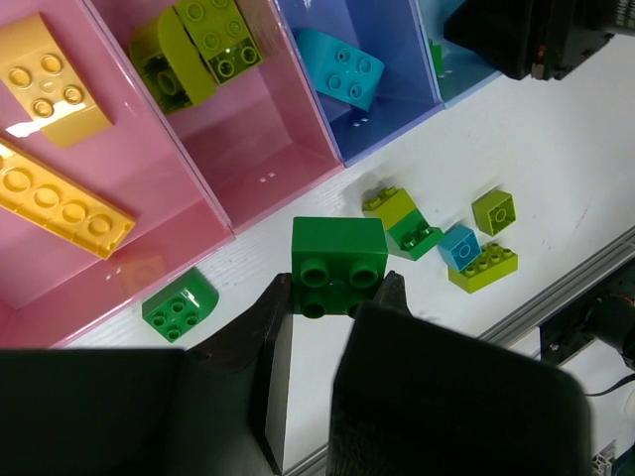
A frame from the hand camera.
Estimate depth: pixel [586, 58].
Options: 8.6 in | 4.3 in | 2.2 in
8.6 in

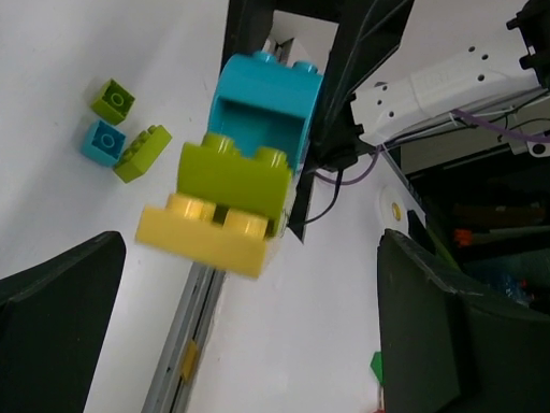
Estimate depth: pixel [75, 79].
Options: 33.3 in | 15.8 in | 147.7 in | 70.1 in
15.8 in

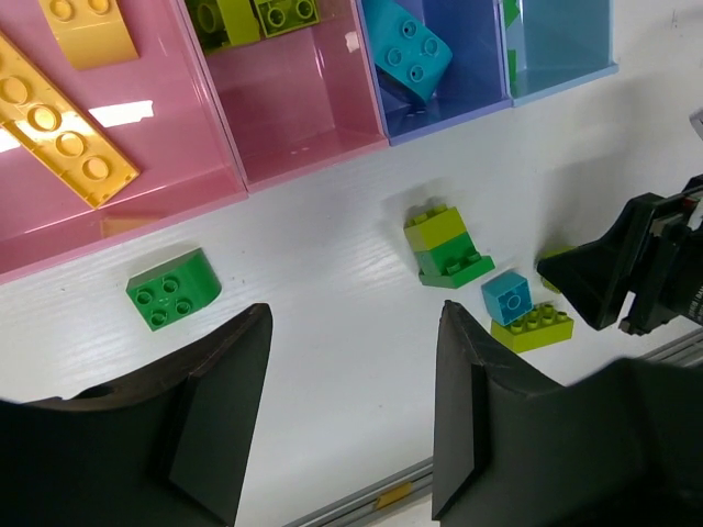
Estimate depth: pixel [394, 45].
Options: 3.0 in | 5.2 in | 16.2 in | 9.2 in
9.2 in

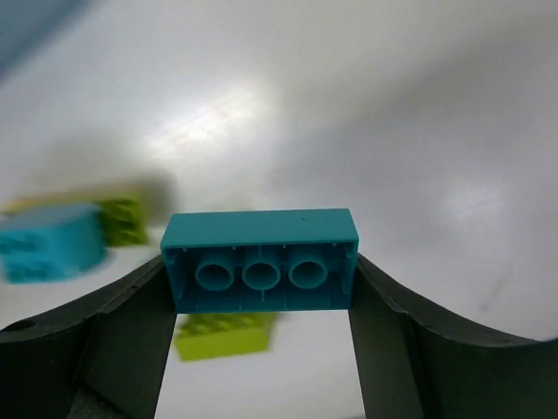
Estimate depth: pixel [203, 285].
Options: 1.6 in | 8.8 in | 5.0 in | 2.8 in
5.0 in

